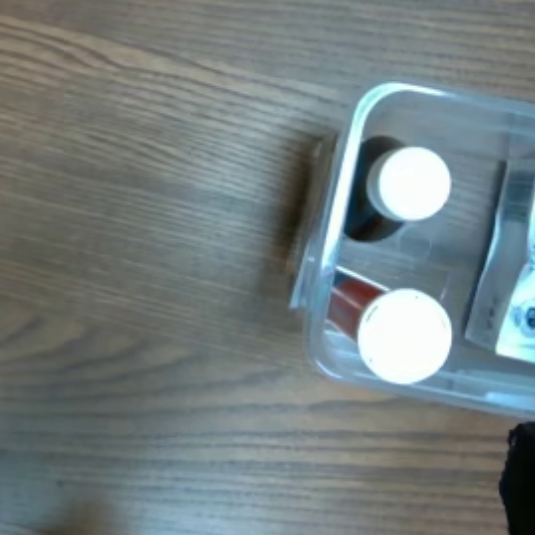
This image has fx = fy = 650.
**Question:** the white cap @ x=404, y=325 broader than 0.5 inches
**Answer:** Yep.

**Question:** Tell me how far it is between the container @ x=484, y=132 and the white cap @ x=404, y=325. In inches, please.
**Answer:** 4.9 inches.

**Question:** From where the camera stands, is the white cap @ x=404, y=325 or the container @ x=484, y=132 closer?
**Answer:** The white cap.

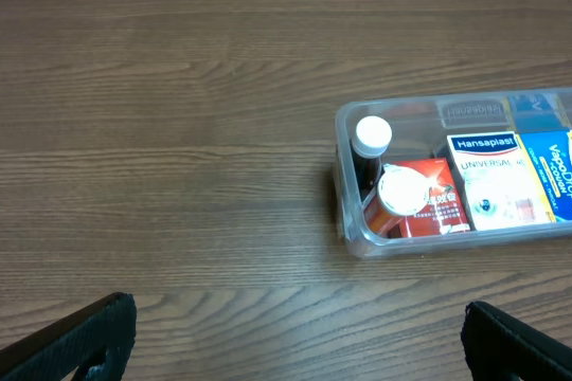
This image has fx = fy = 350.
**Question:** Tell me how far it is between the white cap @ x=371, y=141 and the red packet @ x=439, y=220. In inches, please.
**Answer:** 4.8 inches.

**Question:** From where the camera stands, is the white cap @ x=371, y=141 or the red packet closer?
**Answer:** The white cap.

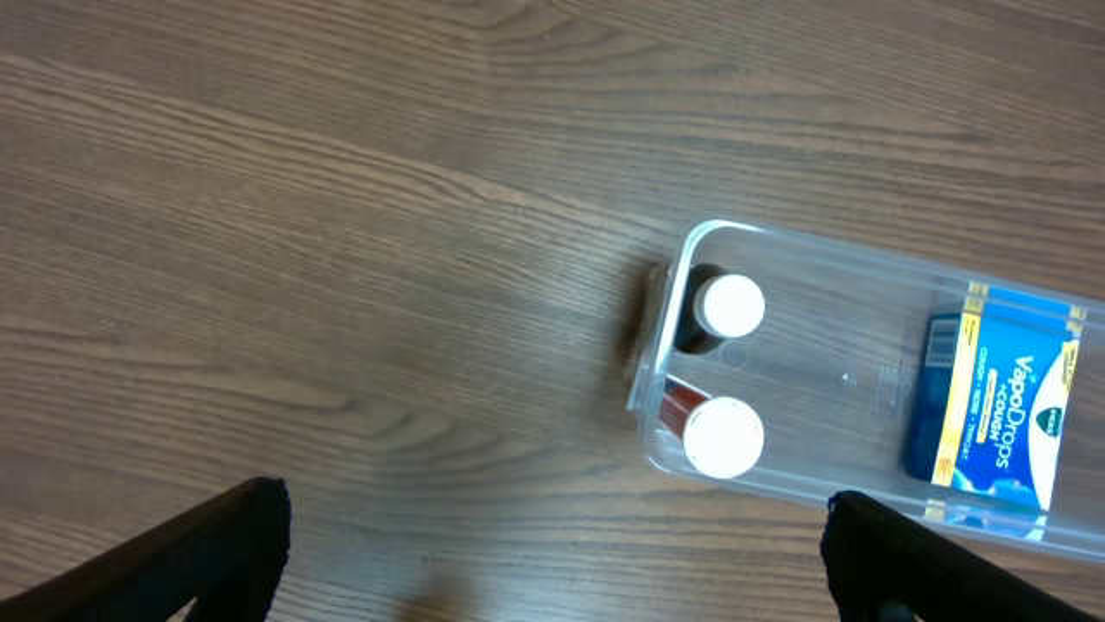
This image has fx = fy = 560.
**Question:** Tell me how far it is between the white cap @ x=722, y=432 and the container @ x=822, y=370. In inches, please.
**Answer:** 7.3 inches.

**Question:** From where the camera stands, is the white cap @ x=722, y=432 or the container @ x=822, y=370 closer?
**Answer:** The white cap.

